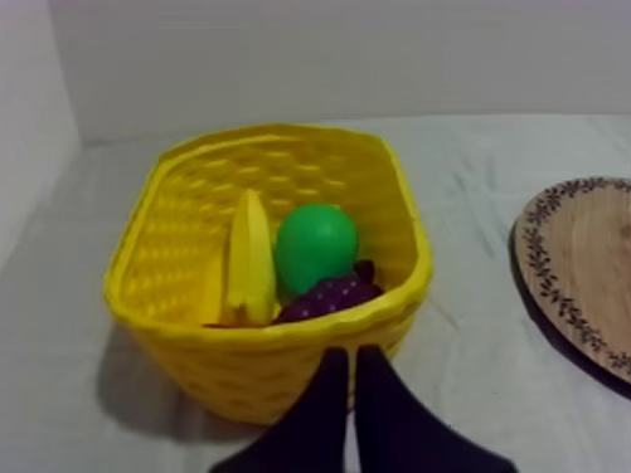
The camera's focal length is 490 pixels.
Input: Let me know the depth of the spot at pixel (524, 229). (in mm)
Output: 415 millimetres or so.
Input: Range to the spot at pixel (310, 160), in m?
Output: Its depth is about 0.410 metres.
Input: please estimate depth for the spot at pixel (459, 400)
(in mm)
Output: It's roughly 301 millimetres from the lens.
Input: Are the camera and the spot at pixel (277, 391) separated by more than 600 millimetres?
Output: No.
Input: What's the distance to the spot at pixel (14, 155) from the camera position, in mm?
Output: The spot at pixel (14, 155) sits about 497 millimetres away.
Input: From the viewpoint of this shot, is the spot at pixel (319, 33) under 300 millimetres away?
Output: No.
